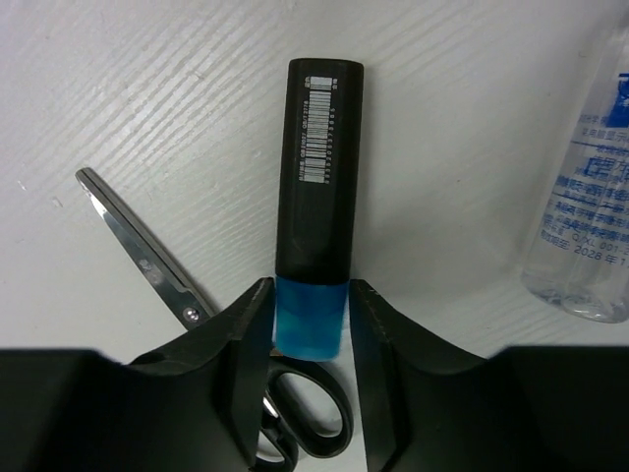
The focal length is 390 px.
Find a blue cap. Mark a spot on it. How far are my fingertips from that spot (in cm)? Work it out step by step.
Where the fingertips would meet: at (311, 288), depth ≈ 14.9 cm
Blue cap: at (309, 322), depth ≈ 13.7 cm
Ahead = object depth - fingertip depth = 13.7 - 14.9 = -1.2 cm
Right of the fingertips ≈ -0.1 cm
Down from the fingertips ≈ 1.0 cm
Total distance = sqrt(ahead^2 + right^2 + down^2) = sqrt((-1.2)^2 + (-0.1)^2 + 1.0^2) = 1.6 cm
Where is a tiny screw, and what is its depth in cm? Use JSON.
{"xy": [191, 315], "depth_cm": 15.8}
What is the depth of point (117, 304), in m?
0.17
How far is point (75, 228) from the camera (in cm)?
15.7
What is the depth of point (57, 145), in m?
0.15
